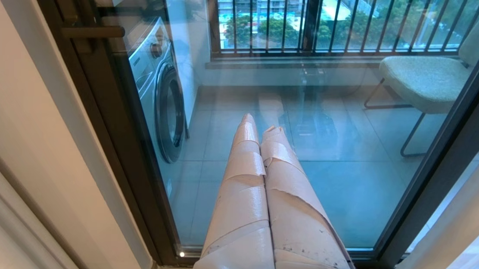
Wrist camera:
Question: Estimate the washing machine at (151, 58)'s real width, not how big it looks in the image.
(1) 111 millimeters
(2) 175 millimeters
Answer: 1

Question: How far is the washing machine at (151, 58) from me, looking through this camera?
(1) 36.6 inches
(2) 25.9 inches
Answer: 2

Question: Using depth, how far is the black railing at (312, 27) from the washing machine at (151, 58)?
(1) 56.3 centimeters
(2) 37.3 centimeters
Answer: 2

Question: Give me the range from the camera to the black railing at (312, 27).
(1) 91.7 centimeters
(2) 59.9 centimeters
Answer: 2

